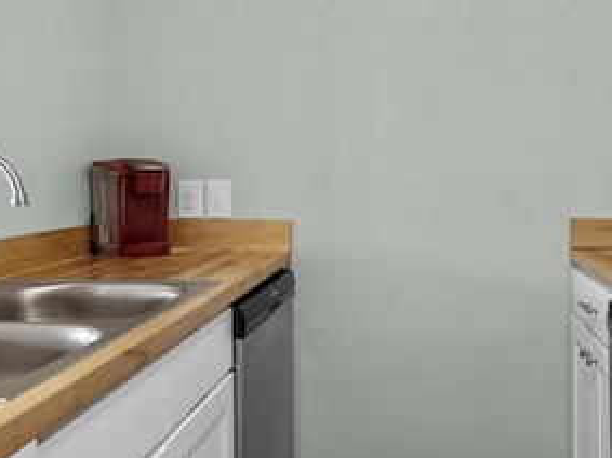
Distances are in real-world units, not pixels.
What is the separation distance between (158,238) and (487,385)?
1202 mm

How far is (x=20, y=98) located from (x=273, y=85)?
871mm

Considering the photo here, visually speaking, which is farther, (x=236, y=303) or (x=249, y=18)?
(x=249, y=18)

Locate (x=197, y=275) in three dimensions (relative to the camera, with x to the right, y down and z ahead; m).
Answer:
(-0.28, 0.12, 2.25)

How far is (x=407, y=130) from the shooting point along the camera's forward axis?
9.25 feet

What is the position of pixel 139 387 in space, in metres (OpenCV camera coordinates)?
(-0.28, 0.27, 1.52)

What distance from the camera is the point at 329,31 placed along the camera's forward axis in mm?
2837

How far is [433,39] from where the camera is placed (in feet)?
9.12

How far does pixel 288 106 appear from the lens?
113 inches

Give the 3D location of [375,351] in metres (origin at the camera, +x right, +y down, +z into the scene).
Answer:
(0.24, 0.42, 2.90)

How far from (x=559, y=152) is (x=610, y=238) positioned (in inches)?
13.4

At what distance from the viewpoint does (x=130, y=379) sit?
148 centimetres

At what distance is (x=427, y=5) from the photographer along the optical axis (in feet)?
9.10

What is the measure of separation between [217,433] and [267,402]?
0.44 metres

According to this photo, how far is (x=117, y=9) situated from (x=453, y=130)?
49.0 inches

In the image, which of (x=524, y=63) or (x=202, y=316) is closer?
(x=202, y=316)

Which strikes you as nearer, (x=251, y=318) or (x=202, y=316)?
(x=202, y=316)

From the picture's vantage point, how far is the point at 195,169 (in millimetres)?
2957

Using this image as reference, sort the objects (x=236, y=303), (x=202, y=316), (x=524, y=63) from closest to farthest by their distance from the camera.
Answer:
1. (x=202, y=316)
2. (x=236, y=303)
3. (x=524, y=63)

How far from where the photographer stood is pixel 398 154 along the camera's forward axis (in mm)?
2832

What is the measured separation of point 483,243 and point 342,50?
817 mm

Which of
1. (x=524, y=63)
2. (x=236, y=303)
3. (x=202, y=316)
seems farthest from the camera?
(x=524, y=63)

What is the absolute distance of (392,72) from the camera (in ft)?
9.23
